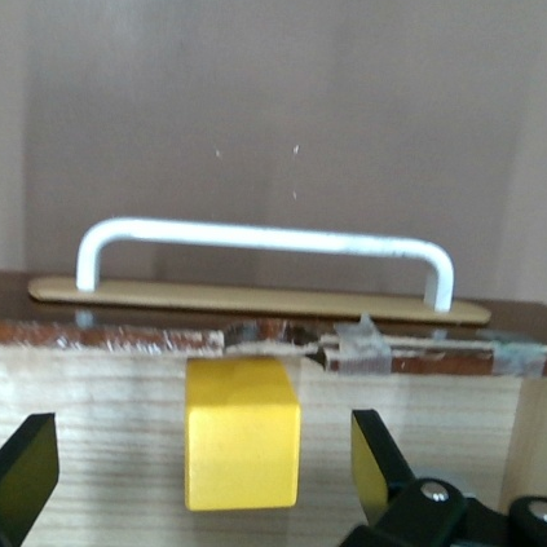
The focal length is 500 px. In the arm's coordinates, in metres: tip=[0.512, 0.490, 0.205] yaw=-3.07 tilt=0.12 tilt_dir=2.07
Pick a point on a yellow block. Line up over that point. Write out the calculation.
Yellow block: pixel (241, 401)
Going straight down, the gripper lands at: (204, 258)
Offset right in the image ≈ 0.015 m
Offset up in the image ≈ -0.019 m
Image right, in the arm's axes = (cos(yaw), sin(yaw)) = (cos(-3.07), sin(-3.07)) = (-0.997, -0.072)
Image up, in the arm's axes = (-sin(yaw), cos(yaw)) = (0.072, -0.997)
Move = offset right · image right + offset up · image up = 0.015 · (-0.997, -0.072) + (-0.019) · (0.072, -0.997) = (-0.016, 0.018) m
Goal = tip + move = (0.512, 0.490) + (-0.016, 0.018) = (0.496, 0.508) m
Distance to move = √((-0.016)² + 0.018²) = 0.024 m
Lined up already (within 0.02 m)? 0.024 ≥ 0.02, so no
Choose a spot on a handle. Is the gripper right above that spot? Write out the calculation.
Handle: pixel (123, 229)
Going straight down, the gripper lands at: (204, 258)
Offset right in the image ≈ -0.032 m
Offset up in the image ≈ 0.052 m
Image right, in the arm's axes = (cos(yaw), sin(yaw)) = (cos(-3.07), sin(-3.07)) = (-0.997, -0.072)
Image up, in the arm's axes = (-sin(yaw), cos(yaw)) = (0.072, -0.997)
Move = offset right · image right + offset up · image up = -0.032 · (-0.997, -0.072) + 0.052 · (0.072, -0.997) = (0.036, -0.050) m
Goal = tip + move = (0.512, 0.490) + (0.036, -0.050) = (0.548, 0.440) m
Distance to move = √(0.036² + (-0.050)²) = 0.062 m
Lined up (within 0.02 m)? 0.062 ≥ 0.02, so no
